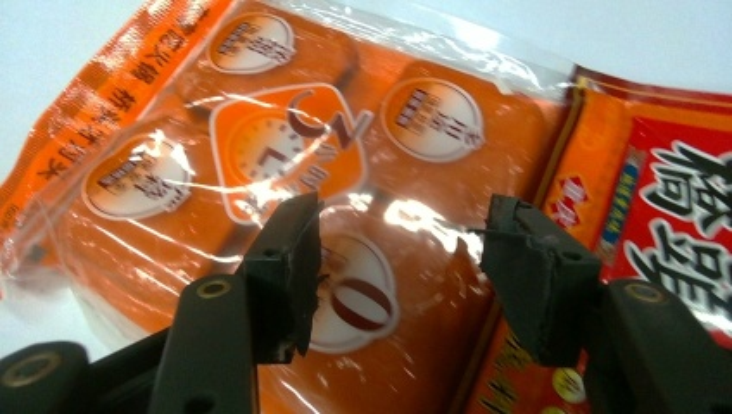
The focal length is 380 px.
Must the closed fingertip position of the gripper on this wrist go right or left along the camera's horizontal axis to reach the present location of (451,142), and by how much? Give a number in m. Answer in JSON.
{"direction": "right", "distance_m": 0.021}

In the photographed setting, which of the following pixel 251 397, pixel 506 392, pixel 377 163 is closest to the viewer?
pixel 251 397

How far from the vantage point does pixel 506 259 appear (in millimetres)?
84

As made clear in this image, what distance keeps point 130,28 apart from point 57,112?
0.05 m

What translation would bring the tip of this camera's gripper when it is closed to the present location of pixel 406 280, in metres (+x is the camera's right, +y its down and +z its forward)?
(0.003, 0.015, -0.002)

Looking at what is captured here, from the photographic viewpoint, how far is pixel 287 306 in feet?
0.24

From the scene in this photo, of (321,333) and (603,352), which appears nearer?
(603,352)

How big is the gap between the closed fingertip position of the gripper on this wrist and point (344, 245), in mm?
16

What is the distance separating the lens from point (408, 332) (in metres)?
0.10

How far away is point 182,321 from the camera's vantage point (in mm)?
60

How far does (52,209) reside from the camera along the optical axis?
0.421 ft

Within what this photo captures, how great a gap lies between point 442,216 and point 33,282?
0.488 feet

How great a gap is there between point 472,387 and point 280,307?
62 millimetres

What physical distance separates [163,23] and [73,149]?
0.07 m

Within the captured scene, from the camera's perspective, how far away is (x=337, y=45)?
0.15 metres

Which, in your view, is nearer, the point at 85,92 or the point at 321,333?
the point at 321,333

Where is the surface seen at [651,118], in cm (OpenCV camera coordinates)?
(10.7, -3.3, 13.9)

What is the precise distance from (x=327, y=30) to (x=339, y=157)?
61 millimetres

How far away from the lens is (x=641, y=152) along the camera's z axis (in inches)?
5.25

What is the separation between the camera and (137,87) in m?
0.15

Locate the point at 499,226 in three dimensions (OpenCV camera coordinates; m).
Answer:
(0.031, 0.005, 0.087)

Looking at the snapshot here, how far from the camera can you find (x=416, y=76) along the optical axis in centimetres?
14.0

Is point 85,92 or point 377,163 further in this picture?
point 85,92

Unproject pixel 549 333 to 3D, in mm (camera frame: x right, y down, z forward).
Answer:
(36, 25, 73)

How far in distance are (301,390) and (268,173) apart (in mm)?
68

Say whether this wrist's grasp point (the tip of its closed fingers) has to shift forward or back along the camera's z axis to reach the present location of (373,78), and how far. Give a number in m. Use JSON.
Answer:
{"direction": "forward", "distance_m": 0.028}

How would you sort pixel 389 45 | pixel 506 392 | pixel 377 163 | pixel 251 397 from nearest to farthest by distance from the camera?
pixel 251 397 < pixel 506 392 < pixel 377 163 < pixel 389 45
